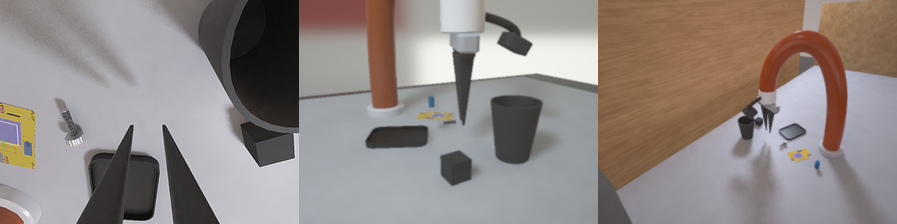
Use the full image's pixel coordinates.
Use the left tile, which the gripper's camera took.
### How far the fingers are from the tray? Tell me briefly.
Distance from the fingertips to the tray: 11.8 cm.

### Is the robot's tool lined up with the cup, allowing 4.4 cm of error? True or false?
false

### In the wrist camera image, what side-to-side and up-down translation aligns the tool tip with the card? Use a full sentence.
Before approaching the card, the arm must first move 14.5 cm left and 3.8 cm down.

### What translation of the gripper, in its own frame, lands the fingertips on the bolt? Use a full sentence.
The three-part move needed to put the fingertips on the bolt is 7.6 cm left, 2.7 cm down and 2.7 cm forward.

### Depth of the cup from the viewer? Tell me briefly.
The cup lies at roughly 13.8 cm from the camera.

### Determine the axial distance between the fingertips and the card. Use a full sentence.
Only counting the approach direction, the card is forward of the fingertip plane by 4.1 cm.

